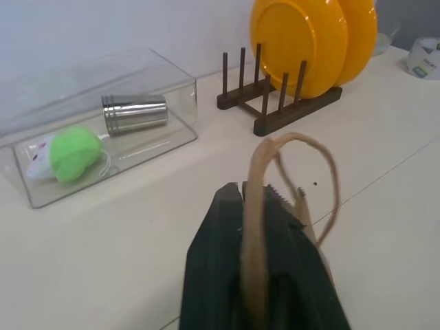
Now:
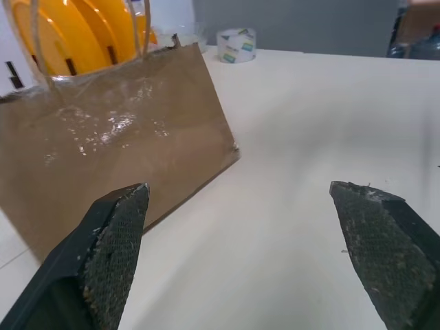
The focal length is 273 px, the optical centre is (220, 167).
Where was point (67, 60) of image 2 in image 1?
[303, 62]
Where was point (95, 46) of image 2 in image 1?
[341, 56]
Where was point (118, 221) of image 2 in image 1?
on the gripper
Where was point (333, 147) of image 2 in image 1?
out of view
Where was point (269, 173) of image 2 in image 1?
out of view
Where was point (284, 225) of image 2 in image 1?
out of view
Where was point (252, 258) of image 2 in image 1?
out of view
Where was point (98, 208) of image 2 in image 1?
on the gripper
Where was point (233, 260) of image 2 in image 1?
out of view
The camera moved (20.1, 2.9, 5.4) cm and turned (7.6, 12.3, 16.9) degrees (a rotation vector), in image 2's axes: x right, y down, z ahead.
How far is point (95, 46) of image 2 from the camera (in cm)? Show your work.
In image 1: (341, 56)
Lens distortion: small
With the camera's turn undone = (341, 56) rotated by (-7.6, -12.3, -16.9) degrees = (245, 82)
Shift in x = 245 − 95 = 150 px
Pixels from centre = 245 − 220 = 25 px
Depth = (focal length × move right − pixels from centre × move ahead) / shift = (273 × 20.1 − 25 × 5.4) / 150 = (5487.3 − 135) / 150 = 5352.3 / 150 = 35.7 cm
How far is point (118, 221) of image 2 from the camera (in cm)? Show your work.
In image 1: it moves with the camera, so can't triangulate
Depth by eye ≈ 7.5 cm
